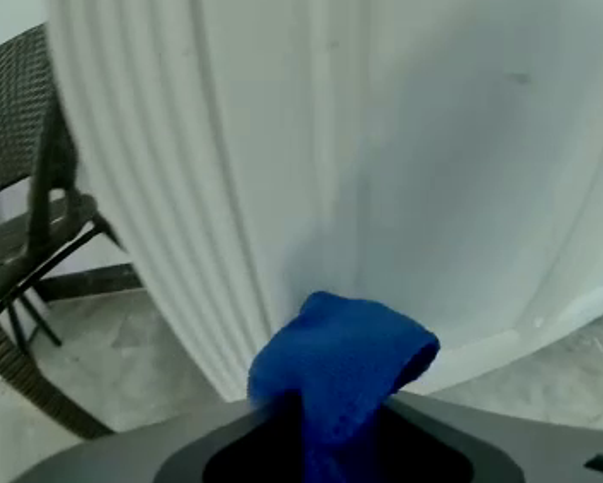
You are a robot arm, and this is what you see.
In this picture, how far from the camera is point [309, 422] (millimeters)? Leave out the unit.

68

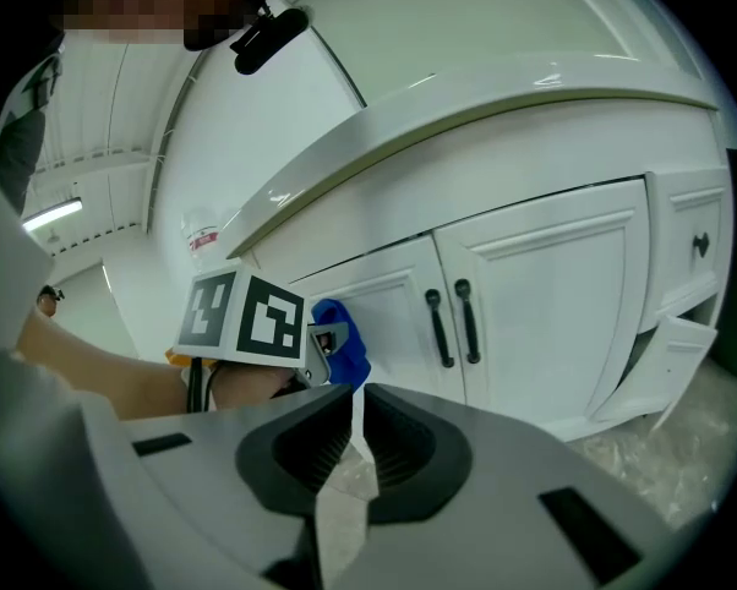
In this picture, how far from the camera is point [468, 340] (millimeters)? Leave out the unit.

211

